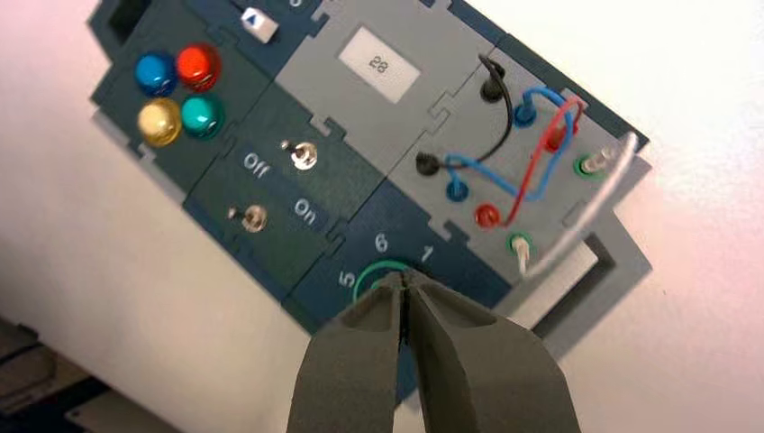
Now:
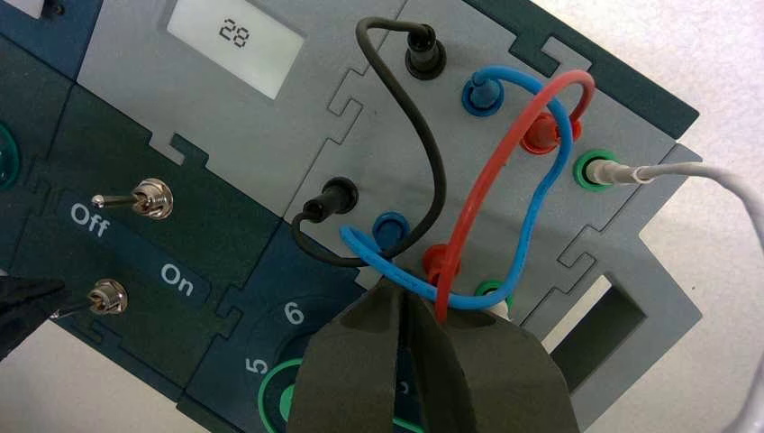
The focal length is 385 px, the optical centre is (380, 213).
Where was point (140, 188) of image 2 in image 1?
[298, 147]
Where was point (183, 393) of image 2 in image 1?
[288, 296]
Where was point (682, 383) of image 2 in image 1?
[650, 354]
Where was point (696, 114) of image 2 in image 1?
[647, 139]
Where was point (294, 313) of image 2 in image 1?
[381, 243]
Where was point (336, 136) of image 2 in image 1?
[431, 130]
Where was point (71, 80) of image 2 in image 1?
[271, 79]
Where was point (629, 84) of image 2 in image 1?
[609, 118]
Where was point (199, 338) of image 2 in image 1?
[310, 255]
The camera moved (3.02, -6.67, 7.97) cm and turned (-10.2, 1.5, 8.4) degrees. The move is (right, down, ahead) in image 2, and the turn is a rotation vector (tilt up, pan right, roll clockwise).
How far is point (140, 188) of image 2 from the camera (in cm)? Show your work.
In image 1: (298, 147)
Lens distortion: small
Corrected for the turn = (298, 147) rotated by (10.2, -1.5, -8.4) degrees = (269, 87)
Shift in x = 269 - 140 = 129 px
Pixels from centre = 269 - 380 = -111 px
Depth = (focal length * move right - pixels from centre * move ahead) / shift = (385 * 3.02 - (-111) * 7.97) / 129 = (1162.7 - (-884.67)) / 129 = 2047.37 / 129 = 15.9 cm
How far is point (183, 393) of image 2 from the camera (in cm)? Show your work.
In image 1: (288, 296)
Lens distortion: small
Corrected for the turn = (288, 296) rotated by (10.2, -1.5, -8.4) degrees = (288, 240)
Shift in y = 240 - 393 = -153 px
Pixels from centre = 240 - 213 = 27 px
Depth = (focal length * move down - pixels from centre * move ahead) / shift = (385 * (-6.67) - 27 * 7.97) / (-153) = (-2567.95 - 215.19) / (-153) = -2783.14 / (-153) = 18.2 cm
